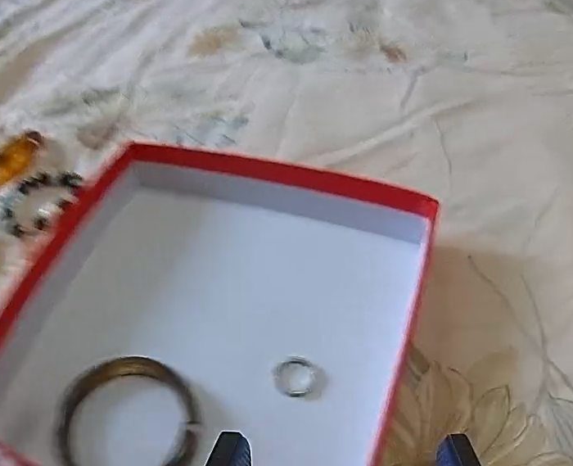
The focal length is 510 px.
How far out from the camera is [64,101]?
0.481m

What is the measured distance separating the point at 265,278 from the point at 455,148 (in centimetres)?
17.3

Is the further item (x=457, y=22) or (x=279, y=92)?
(x=457, y=22)

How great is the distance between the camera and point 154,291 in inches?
11.25

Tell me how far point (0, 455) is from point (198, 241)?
172 mm

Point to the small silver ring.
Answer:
(299,377)

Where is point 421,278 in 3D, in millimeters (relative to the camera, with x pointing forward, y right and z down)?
(247, 68, 22)

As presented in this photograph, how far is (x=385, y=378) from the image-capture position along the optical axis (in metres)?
0.237

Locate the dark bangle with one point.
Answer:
(131, 431)

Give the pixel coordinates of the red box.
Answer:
[417,282]

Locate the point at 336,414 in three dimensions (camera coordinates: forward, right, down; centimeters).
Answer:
(22.6, 2.3, 8.5)

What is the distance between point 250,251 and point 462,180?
0.150 meters

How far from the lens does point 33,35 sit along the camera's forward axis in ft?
2.315

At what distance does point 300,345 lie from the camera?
0.255 metres

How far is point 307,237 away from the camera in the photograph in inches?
12.06

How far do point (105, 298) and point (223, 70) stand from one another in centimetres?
28.7

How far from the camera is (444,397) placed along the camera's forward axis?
0.221 meters

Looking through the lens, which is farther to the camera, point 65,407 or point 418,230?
point 418,230

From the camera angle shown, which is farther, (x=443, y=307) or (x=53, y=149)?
(x=53, y=149)

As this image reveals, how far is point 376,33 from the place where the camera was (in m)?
0.554
